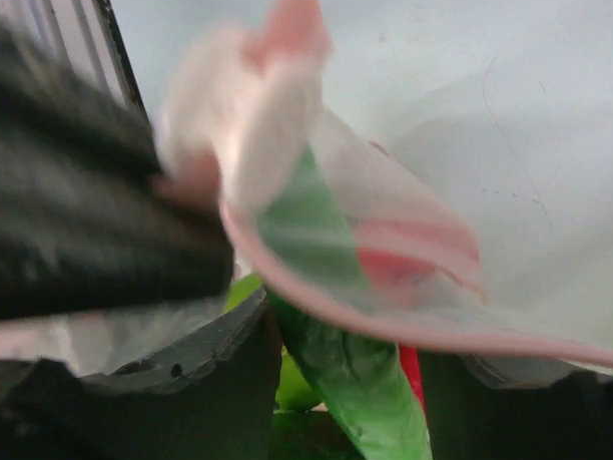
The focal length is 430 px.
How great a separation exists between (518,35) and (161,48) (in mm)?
342

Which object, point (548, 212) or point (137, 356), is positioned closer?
point (548, 212)

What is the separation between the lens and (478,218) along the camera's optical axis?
366mm

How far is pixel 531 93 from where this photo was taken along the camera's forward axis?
1.215ft

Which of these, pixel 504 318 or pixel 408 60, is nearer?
pixel 504 318

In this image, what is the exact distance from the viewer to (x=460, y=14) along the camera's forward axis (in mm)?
391

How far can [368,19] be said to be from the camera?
1.333 feet

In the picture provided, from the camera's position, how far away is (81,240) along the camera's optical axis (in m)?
0.040

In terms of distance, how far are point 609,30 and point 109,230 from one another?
18.60 inches

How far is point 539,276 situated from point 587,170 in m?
0.103

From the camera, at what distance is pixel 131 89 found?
443mm

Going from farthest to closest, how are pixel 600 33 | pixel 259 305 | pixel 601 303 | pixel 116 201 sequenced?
1. pixel 600 33
2. pixel 601 303
3. pixel 259 305
4. pixel 116 201

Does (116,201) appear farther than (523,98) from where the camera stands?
No

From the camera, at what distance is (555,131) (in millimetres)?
362

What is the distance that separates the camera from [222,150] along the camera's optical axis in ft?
0.138

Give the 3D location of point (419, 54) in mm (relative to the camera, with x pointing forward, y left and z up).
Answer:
(393, -105, 163)

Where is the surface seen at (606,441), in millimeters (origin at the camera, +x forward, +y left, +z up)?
(38, -29, -21)

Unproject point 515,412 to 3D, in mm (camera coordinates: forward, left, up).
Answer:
(53, -27, -24)

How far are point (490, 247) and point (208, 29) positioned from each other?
1.114 ft

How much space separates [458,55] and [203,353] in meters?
0.389

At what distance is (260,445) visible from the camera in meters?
0.104

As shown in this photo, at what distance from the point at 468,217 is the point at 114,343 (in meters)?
0.338

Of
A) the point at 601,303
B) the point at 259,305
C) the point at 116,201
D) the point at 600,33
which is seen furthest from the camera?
the point at 600,33
